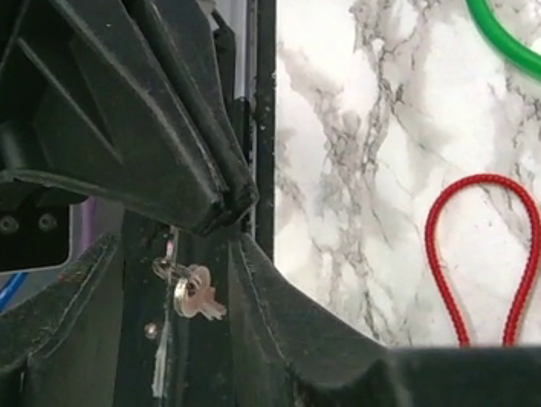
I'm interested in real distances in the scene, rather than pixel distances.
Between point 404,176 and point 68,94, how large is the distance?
283 millimetres

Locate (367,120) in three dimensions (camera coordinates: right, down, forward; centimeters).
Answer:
(6.8, -6.0, 43.6)

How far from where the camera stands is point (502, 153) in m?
0.374

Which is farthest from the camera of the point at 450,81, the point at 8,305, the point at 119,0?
the point at 8,305

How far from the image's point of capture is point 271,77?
0.511 m

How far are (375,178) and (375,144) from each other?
1.04 inches

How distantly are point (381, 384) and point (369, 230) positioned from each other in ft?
1.209

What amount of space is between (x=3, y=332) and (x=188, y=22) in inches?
4.37

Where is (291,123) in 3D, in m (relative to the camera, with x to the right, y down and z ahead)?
(0.015, -0.063, 0.474)

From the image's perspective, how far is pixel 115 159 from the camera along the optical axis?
15.5 cm

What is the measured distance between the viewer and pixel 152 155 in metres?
0.143

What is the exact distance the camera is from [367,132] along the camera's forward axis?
17.00 inches

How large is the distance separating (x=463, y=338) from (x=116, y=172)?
0.241 metres

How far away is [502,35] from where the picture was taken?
0.394 meters

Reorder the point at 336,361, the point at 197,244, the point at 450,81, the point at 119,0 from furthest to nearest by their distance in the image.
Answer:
the point at 197,244 > the point at 450,81 > the point at 119,0 > the point at 336,361

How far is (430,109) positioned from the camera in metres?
0.413

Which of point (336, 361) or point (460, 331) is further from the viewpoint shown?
point (460, 331)

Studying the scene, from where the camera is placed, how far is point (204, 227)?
136 millimetres

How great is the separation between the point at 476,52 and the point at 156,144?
32.9 centimetres

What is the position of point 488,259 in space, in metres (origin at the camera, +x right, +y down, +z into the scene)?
(0.120, 0.030, 0.352)

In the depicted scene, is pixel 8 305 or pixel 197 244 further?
pixel 8 305

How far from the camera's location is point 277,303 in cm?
9.7

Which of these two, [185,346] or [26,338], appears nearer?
[26,338]
